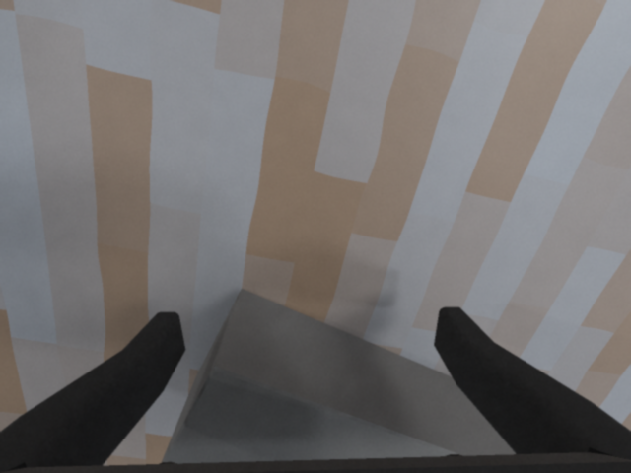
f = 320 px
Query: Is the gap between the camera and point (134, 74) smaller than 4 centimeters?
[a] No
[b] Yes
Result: a
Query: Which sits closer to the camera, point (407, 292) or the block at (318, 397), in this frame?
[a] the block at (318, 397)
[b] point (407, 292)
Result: a
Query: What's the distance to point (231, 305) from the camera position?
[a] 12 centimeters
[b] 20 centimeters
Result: a
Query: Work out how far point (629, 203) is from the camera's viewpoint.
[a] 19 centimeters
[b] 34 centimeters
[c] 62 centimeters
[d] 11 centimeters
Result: d
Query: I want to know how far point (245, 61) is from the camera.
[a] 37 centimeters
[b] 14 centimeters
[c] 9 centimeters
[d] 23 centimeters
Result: c
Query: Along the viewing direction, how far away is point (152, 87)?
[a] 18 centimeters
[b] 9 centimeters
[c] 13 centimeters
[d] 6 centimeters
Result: b
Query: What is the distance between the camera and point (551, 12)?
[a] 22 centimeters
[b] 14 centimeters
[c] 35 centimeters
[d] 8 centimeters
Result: d
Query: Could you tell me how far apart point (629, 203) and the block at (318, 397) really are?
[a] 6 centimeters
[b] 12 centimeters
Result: b
